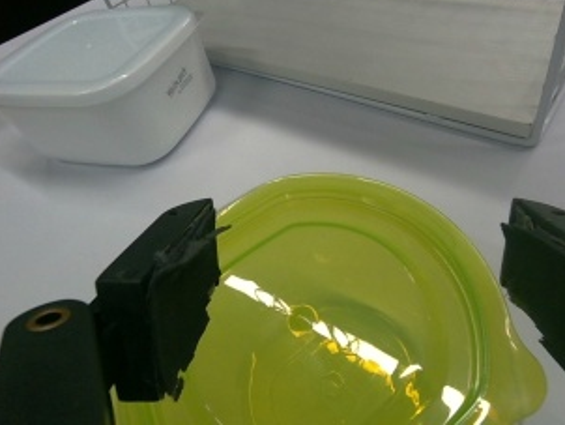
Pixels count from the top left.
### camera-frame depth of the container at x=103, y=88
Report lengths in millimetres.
221

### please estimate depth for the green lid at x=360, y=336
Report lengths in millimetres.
148

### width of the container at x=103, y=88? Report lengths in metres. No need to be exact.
0.13

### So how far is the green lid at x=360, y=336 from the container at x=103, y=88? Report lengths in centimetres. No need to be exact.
19

